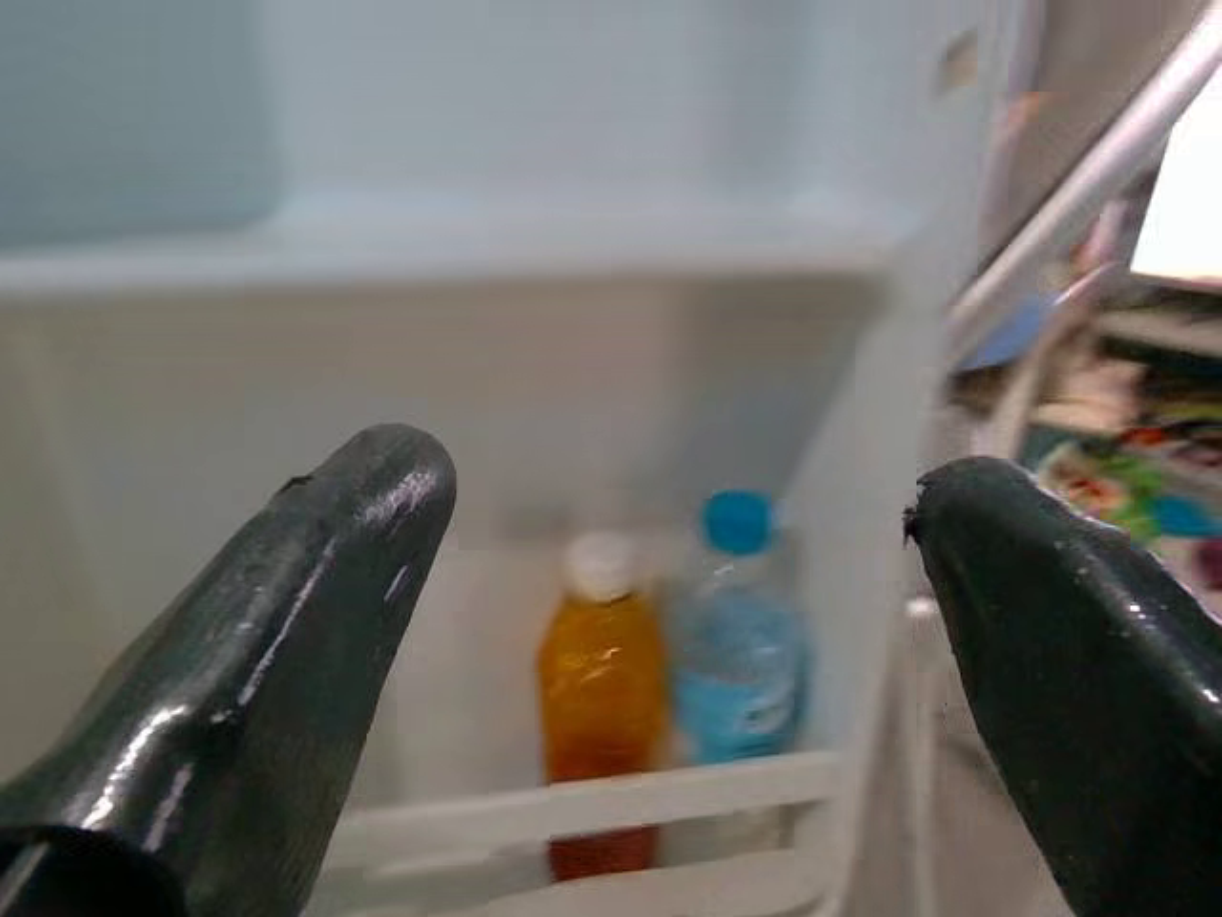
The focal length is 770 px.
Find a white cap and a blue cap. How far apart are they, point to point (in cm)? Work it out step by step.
White cap: at (600, 558), depth ≈ 33.1 cm
Blue cap: at (736, 516), depth ≈ 30.4 cm
Difference across the image ≈ 5.8 cm
Depth difference = 33.1 - 30.4 = 2.7 cm
Straight-line distance = √(difference across the image² + depth difference²) = √(5.8² + 2.7²) = 6.4 cm
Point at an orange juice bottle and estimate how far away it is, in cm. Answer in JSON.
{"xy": [600, 663], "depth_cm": 32.4}
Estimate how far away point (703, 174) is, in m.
0.268
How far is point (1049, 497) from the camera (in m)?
0.082
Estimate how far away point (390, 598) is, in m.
0.082
